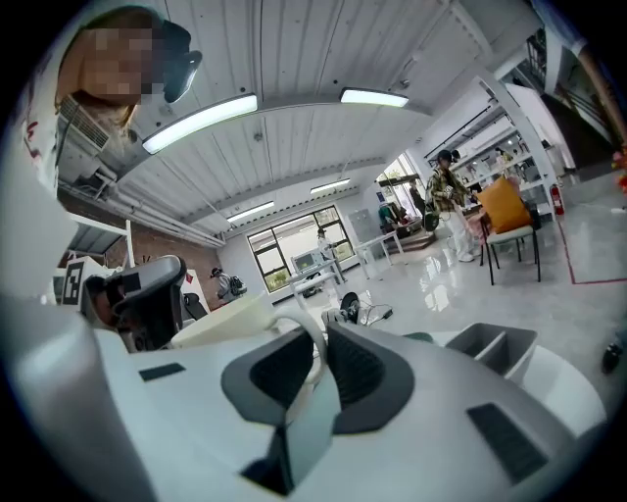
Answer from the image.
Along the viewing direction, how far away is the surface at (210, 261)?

It's about 149.0 in away.

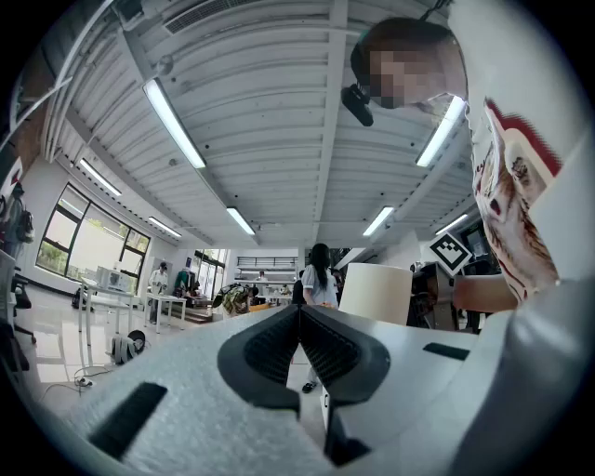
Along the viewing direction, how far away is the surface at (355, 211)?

It's about 128.1 in away.

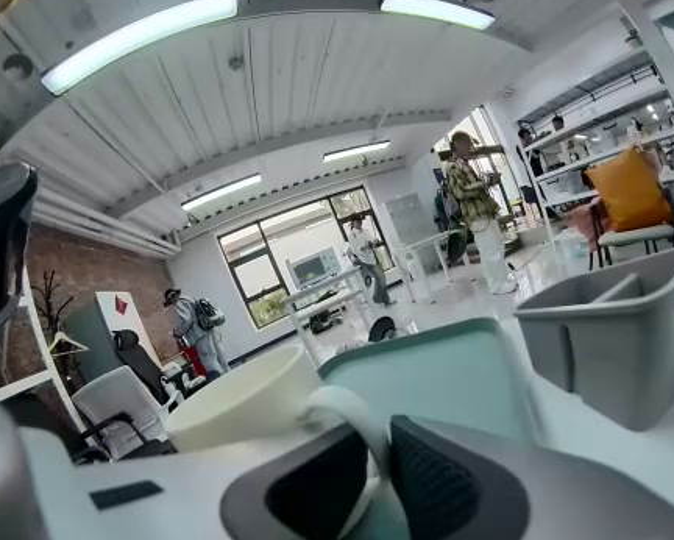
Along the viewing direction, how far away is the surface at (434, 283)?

It's about 149.4 in away.

